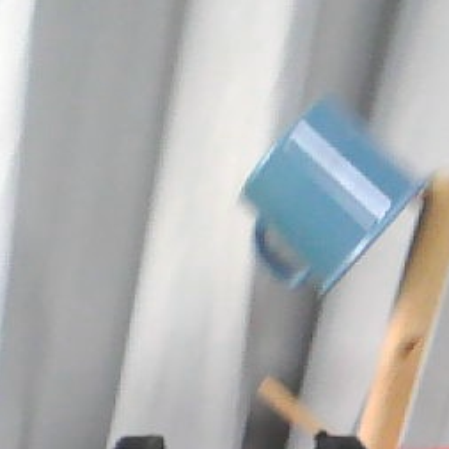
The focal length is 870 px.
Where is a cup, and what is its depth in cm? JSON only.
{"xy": [325, 192], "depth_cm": 42.3}
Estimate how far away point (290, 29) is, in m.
0.546
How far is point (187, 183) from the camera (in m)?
0.603
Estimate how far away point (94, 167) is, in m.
0.622
